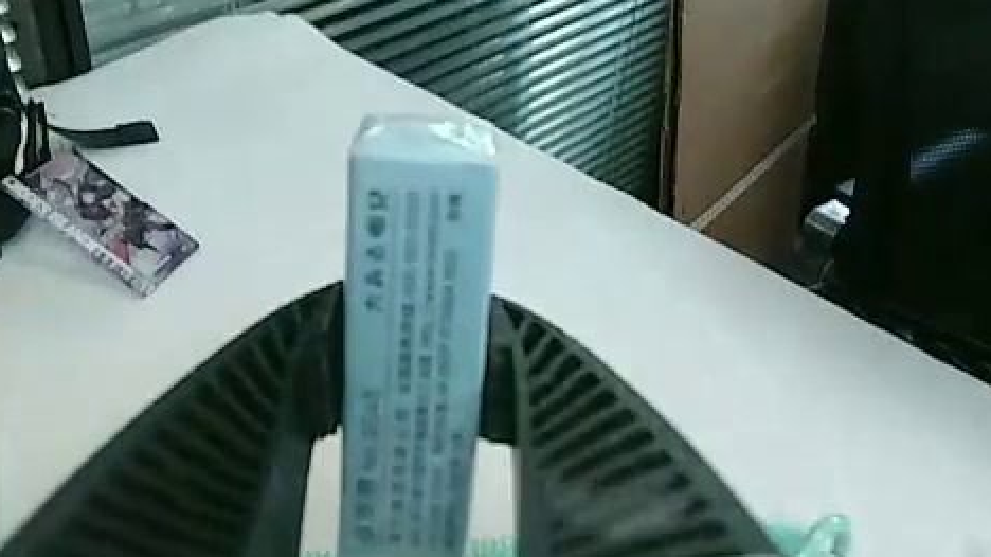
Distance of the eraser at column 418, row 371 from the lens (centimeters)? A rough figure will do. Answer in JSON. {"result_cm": 12}
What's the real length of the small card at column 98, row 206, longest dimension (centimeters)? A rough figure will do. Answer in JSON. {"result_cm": 11}
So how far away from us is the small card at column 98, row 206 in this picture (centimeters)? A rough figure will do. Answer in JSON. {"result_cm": 57}
